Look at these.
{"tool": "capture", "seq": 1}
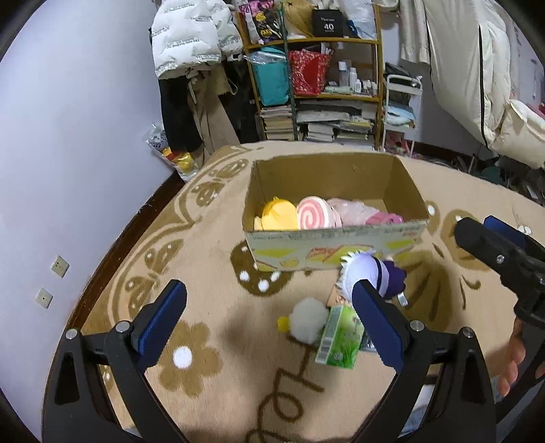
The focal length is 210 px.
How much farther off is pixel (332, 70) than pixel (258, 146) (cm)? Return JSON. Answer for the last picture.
{"answer_cm": 27.8}
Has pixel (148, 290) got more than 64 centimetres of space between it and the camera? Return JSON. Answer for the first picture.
{"answer": false}
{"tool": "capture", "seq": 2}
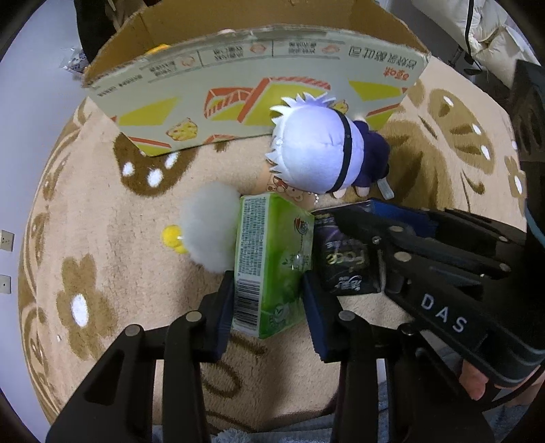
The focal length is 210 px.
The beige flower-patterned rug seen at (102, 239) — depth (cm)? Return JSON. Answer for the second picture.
{"answer_cm": 16.0}
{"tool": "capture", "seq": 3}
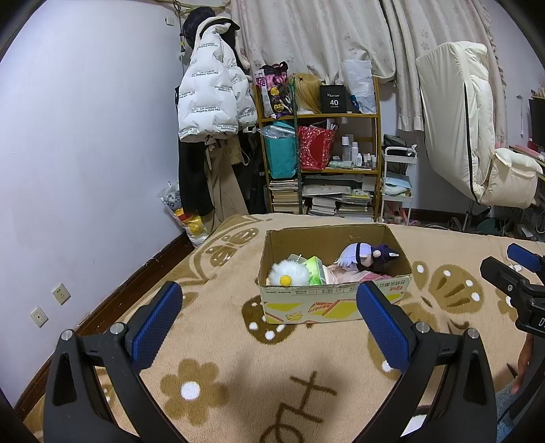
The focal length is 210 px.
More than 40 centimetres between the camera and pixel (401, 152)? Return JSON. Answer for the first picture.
{"answer": true}
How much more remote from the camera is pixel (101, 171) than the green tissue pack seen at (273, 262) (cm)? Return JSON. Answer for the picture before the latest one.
{"answer_cm": 7.8}
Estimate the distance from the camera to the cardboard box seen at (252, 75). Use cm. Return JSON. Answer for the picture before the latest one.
{"answer_cm": 10.7}
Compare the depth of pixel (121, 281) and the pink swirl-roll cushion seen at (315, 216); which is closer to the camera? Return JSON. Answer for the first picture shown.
{"answer": "pink swirl-roll cushion seen at (315, 216)"}
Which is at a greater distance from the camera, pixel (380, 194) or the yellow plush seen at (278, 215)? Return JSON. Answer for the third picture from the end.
{"answer": "pixel (380, 194)"}
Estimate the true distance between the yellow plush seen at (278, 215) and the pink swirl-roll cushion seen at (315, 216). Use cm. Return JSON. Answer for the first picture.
{"answer_cm": 5.4}
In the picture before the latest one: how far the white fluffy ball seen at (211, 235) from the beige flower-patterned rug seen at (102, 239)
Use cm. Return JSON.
{"answer_cm": 13.7}
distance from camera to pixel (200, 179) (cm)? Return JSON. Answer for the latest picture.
{"answer_cm": 113.0}
